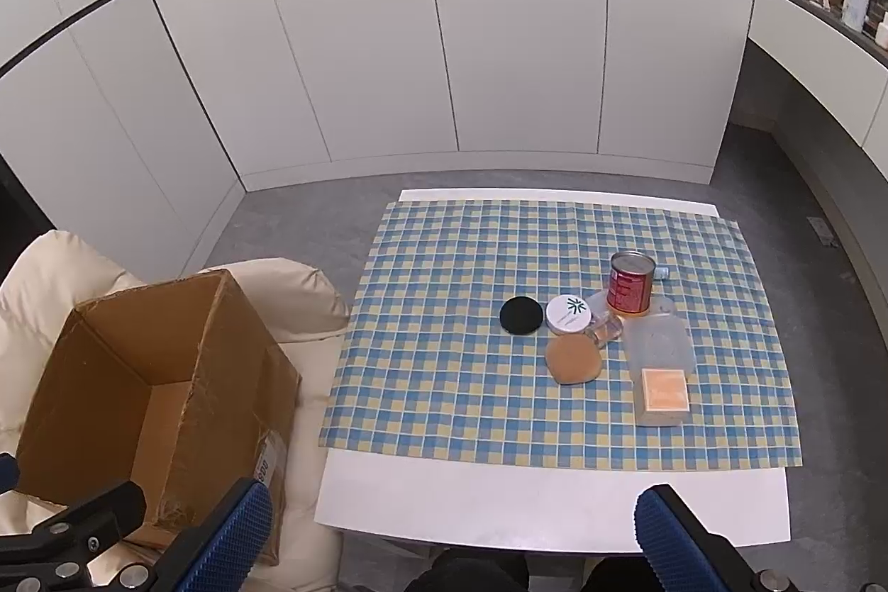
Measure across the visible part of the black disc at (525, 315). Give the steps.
Actual size ~ 5.7 cm
Opposite edges: (498, 315), (544, 315)
Apparent size = 544 - 498 = 46 px
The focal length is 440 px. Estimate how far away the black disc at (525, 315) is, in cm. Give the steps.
Depth = focal length * actual size / apparent size = 440 * 5.7 / 46 = 54.5 cm
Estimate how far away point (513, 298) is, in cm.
55.6
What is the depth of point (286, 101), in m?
1.22
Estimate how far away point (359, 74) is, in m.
1.14
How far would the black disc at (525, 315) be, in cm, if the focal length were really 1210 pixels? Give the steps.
Depth = focal length * actual size / apparent size = 1210 * 5.7 / 46 = 149.9 cm
